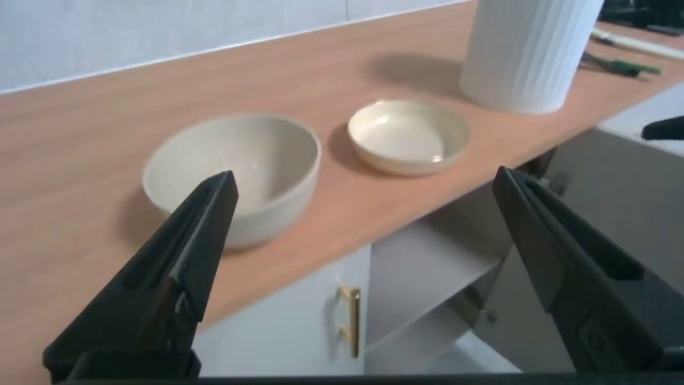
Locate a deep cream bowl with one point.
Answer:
[237,174]

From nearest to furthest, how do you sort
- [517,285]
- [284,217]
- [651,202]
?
1. [284,217]
2. [651,202]
3. [517,285]

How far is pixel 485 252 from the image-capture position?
2.691ft

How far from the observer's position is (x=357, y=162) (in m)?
0.418

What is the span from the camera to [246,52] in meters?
0.685

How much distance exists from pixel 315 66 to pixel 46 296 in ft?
1.669

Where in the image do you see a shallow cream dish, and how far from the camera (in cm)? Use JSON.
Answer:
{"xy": [407, 135], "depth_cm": 45.1}

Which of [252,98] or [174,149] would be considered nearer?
[174,149]

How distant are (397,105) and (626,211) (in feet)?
1.376

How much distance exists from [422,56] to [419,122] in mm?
259

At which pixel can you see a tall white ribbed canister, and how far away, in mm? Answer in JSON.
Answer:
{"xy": [530, 48], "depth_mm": 445}

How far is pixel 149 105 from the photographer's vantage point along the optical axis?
0.526m

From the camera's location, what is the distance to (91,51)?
60.4 centimetres

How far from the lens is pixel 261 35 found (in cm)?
75.5

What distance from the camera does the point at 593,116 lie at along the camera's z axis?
507mm

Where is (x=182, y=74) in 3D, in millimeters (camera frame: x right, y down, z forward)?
(-279, -215, 611)

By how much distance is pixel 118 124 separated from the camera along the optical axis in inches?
18.92

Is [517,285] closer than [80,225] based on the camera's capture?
No

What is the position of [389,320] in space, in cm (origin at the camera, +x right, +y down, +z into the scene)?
(9.7, 24.8, 70.2)

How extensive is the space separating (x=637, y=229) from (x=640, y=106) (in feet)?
0.643
